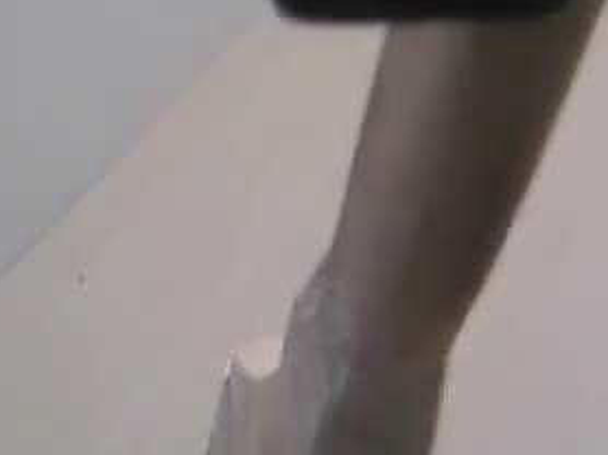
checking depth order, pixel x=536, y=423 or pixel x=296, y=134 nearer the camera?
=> Pixel x=536, y=423
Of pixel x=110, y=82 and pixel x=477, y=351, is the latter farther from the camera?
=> No
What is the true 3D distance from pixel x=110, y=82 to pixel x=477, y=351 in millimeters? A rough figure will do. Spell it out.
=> Two hundred forty-eight millimetres
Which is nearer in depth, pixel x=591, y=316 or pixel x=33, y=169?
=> Pixel x=591, y=316
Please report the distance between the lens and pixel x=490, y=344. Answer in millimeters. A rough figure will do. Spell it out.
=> Two hundred sixty-five millimetres
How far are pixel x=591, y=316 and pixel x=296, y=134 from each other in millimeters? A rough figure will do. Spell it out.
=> One hundred seventy-five millimetres
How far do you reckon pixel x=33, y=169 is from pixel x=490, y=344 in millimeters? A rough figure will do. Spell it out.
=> Two hundred thirty millimetres
